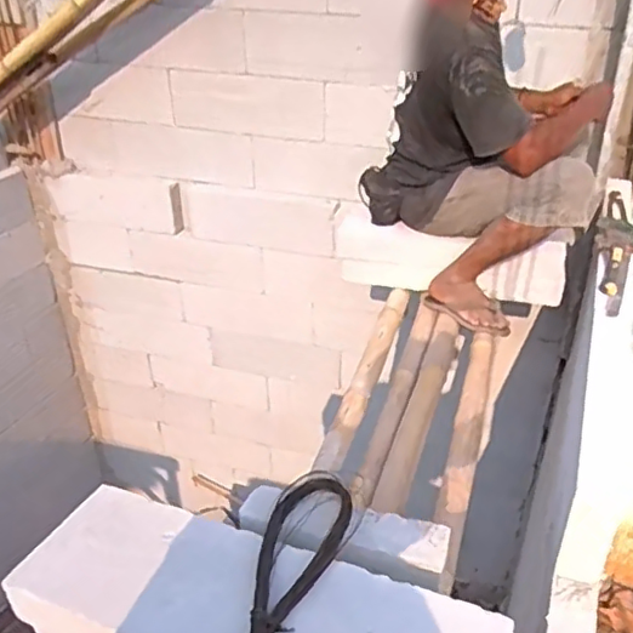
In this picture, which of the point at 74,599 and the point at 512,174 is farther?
the point at 512,174

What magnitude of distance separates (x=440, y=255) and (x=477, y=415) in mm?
781

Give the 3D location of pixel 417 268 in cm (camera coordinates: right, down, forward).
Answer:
(31.7, -13.9, 222.7)

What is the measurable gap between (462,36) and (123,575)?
132.3cm

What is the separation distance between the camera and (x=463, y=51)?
162.7 cm

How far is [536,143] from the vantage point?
167.7cm

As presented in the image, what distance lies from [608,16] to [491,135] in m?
0.94

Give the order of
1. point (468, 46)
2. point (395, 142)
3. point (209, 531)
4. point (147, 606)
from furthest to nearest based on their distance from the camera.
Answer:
point (395, 142)
point (468, 46)
point (209, 531)
point (147, 606)

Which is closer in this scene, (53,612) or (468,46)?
(53,612)

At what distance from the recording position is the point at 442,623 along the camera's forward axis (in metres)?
0.77

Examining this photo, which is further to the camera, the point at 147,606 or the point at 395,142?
the point at 395,142

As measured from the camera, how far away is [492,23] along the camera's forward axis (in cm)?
170.1

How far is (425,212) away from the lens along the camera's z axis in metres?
1.93

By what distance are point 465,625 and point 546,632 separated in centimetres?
37.0

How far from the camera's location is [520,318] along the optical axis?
2.80 metres

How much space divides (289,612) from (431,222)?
135.8cm

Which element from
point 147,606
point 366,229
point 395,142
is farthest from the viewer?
point 366,229

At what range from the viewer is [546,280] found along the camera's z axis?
203.0 centimetres

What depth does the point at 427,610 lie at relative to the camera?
0.79m

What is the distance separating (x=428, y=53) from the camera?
1799 mm

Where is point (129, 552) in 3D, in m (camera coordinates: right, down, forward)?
(-0.253, 0.319, 0.911)

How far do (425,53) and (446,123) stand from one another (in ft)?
0.65

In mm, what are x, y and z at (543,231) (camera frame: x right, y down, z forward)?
(557, -200, 1751)
